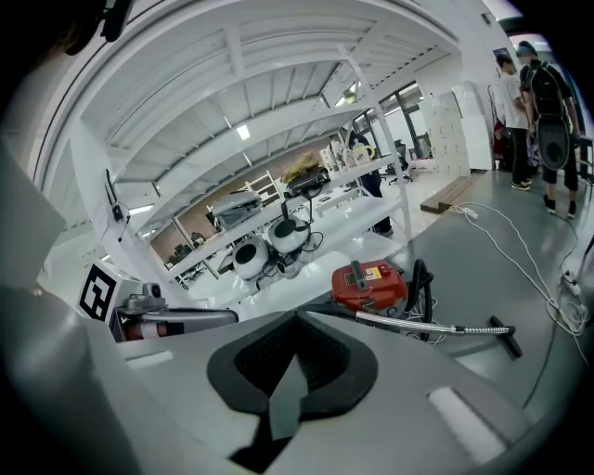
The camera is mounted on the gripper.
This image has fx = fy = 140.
Query: Depth reading at the spot at pixel (398, 127) (cm)? Roughly is fine.
Result: approx. 299 cm
Query: Depth reading at the spot at pixel (194, 322) (cm)? Roughly is fine.
Result: approx. 11 cm
Query: Depth reading at the spot at pixel (286, 177) (cm)? Roughly is fine.
Result: approx. 83 cm
Query: Depth reading at the spot at pixel (252, 288) (cm)? Roughly is fine.
Result: approx. 91 cm
Query: Depth reading at the spot at pixel (194, 131) (cm)? Roughly is fine.
Result: approx. 78 cm
Query: Depth reading at the spot at pixel (295, 220) (cm)? Roughly is fine.
Result: approx. 103 cm
Query: Along the viewing direction, how far away is the spot at pixel (334, 128) (cm)? Roughly is fine.
Result: approx. 117 cm
